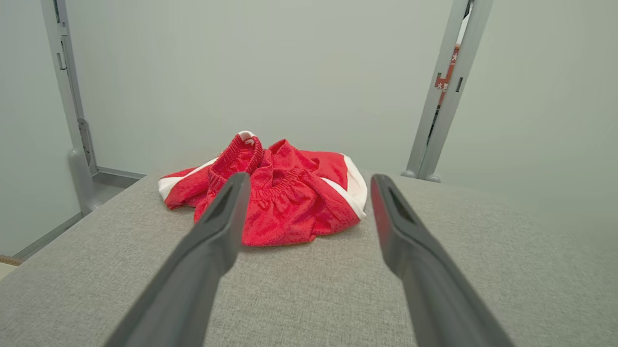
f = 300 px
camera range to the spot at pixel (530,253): 34.2 cm.
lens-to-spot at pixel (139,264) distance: 27.6 cm.
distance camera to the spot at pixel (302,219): 31.9 cm.
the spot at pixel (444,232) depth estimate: 36.0 cm.
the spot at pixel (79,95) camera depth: 88.2 cm.
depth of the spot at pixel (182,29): 75.7 cm.
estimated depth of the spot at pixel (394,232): 8.1 cm.
